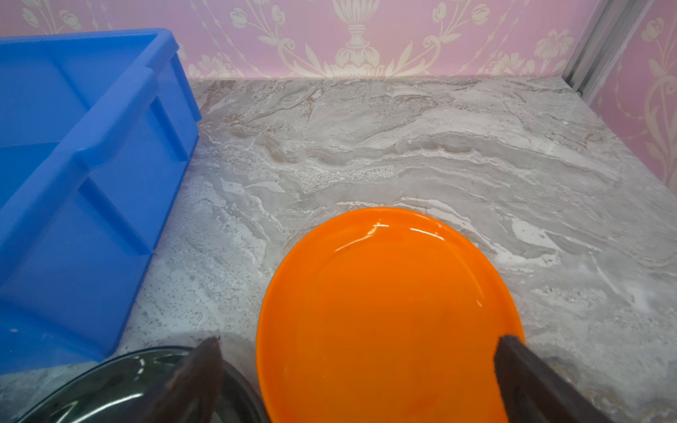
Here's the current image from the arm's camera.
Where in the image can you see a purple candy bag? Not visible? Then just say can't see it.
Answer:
can't see it
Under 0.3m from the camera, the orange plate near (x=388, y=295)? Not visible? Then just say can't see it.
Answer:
yes
